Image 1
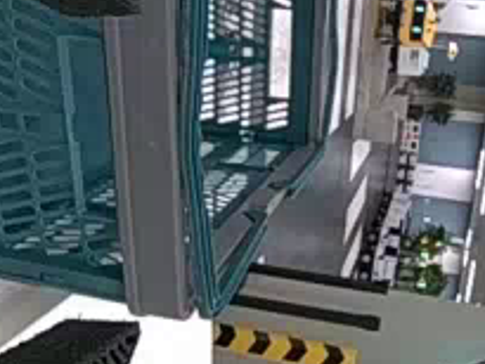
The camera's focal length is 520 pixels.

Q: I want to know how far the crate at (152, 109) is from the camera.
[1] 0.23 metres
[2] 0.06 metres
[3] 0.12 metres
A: [1] 0.23 metres
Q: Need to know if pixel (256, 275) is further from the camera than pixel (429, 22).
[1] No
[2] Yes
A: [1] No
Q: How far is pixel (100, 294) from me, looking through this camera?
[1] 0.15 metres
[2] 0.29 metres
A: [2] 0.29 metres
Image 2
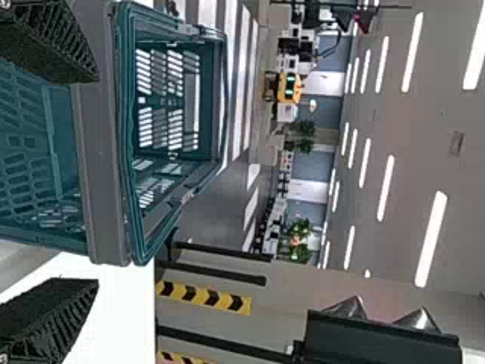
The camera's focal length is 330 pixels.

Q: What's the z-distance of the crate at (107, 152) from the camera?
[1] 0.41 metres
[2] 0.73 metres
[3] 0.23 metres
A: [3] 0.23 metres
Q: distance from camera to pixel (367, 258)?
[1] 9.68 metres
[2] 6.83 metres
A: [2] 6.83 metres
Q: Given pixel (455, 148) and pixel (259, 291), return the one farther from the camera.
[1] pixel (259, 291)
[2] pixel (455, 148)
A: [2] pixel (455, 148)
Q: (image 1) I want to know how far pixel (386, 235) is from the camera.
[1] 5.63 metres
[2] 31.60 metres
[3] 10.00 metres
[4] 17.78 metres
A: [3] 10.00 metres
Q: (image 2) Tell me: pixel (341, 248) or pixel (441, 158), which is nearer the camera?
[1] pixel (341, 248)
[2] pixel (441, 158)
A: [2] pixel (441, 158)
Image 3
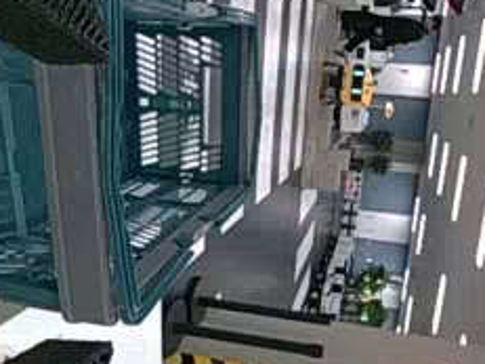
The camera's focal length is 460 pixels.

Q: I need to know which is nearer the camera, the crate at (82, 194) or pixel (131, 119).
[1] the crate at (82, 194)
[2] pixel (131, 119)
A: [1] the crate at (82, 194)
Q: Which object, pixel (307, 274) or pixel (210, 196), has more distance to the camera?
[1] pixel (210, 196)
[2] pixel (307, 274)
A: [2] pixel (307, 274)
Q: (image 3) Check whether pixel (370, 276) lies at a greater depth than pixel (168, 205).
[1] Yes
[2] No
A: [1] Yes
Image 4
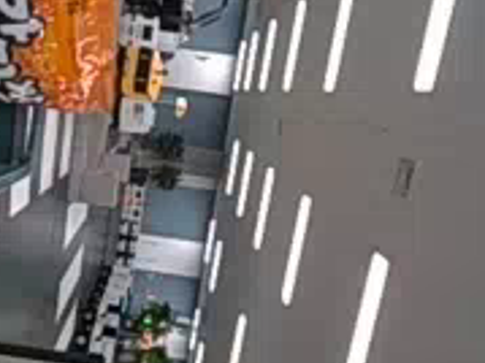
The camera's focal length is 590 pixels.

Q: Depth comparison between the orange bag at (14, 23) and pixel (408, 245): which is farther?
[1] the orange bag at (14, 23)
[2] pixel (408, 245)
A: [2] pixel (408, 245)
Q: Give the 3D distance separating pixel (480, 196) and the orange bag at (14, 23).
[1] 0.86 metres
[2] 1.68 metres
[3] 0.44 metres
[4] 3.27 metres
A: [4] 3.27 metres
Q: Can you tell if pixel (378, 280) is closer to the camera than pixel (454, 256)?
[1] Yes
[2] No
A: [2] No
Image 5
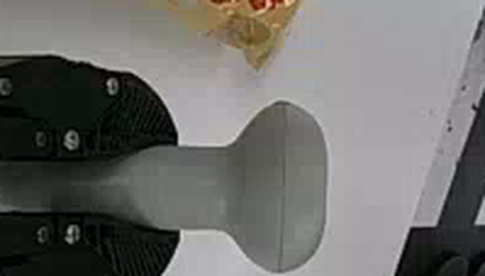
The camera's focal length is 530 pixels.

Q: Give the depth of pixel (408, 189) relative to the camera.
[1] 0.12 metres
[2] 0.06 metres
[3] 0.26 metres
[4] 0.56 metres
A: [4] 0.56 metres
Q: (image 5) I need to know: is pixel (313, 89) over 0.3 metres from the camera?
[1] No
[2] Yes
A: [2] Yes
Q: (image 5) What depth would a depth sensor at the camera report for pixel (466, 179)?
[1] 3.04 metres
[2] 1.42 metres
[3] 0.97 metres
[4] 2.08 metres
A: [4] 2.08 metres
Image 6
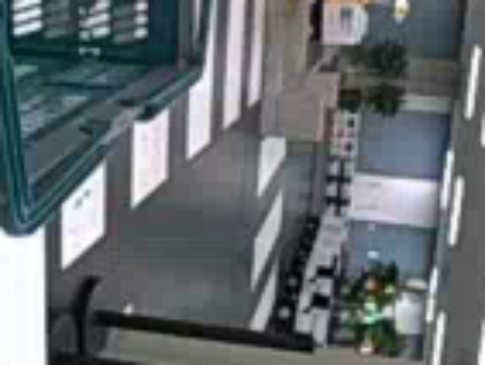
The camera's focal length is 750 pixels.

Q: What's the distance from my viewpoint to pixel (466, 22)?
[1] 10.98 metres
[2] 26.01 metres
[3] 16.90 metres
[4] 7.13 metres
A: [1] 10.98 metres
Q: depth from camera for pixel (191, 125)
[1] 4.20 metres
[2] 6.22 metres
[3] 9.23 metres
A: [1] 4.20 metres
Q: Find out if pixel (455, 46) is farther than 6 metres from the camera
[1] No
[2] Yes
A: [2] Yes
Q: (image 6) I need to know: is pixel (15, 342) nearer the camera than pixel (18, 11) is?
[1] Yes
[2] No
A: [2] No
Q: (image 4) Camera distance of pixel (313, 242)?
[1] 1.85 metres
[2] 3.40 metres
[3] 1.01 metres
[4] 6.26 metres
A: [4] 6.26 metres
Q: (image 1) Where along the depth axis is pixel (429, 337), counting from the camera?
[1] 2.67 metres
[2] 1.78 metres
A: [1] 2.67 metres
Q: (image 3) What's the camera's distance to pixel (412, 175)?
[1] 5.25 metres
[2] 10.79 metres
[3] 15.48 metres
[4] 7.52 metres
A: [2] 10.79 metres
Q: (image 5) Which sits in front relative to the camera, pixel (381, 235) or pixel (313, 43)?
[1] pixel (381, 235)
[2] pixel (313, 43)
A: [2] pixel (313, 43)
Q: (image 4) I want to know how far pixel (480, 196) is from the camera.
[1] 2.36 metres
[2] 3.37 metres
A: [2] 3.37 metres
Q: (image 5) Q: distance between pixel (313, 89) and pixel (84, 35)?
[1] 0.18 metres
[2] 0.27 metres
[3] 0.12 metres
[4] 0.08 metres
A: [1] 0.18 metres
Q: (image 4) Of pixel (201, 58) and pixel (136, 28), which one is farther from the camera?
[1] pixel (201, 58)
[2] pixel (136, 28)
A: [1] pixel (201, 58)
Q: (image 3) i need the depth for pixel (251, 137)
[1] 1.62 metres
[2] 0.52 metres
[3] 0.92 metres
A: [2] 0.52 metres
